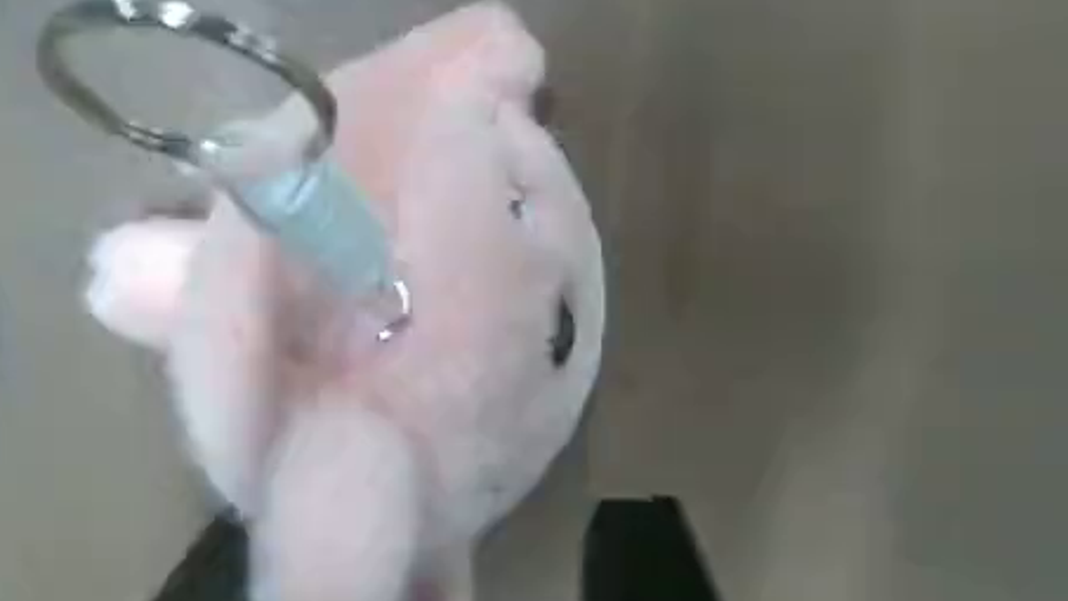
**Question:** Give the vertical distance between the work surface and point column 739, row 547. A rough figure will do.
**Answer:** 0 cm.

